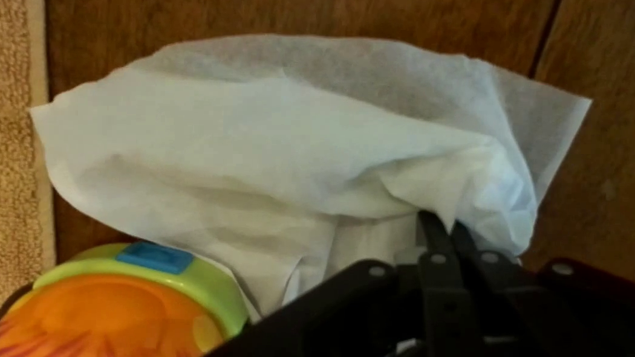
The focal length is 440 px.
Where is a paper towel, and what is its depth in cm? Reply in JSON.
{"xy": [243, 135], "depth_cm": 15.3}
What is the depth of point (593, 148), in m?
0.162
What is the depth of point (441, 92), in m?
0.152
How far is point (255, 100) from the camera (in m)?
0.150
